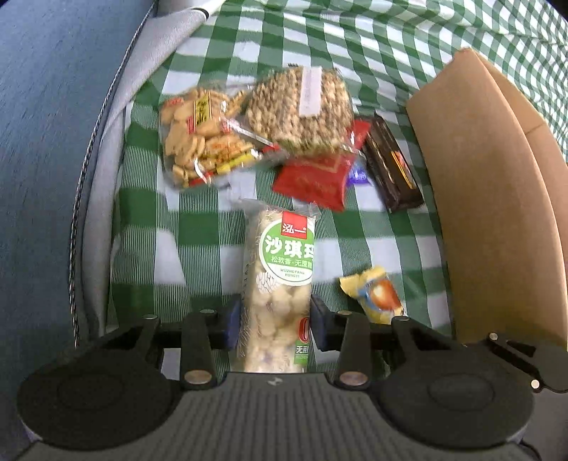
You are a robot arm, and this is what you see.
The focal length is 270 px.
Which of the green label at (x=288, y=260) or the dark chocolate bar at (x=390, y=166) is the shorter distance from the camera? The green label
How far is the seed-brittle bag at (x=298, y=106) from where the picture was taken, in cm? ~17.3 cm
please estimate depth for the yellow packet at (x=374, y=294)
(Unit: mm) ~166 mm
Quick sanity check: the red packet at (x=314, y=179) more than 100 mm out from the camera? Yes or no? Yes
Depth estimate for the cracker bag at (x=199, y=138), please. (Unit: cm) ~16.3 cm
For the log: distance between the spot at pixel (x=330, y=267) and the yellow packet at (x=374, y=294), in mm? ~44 mm
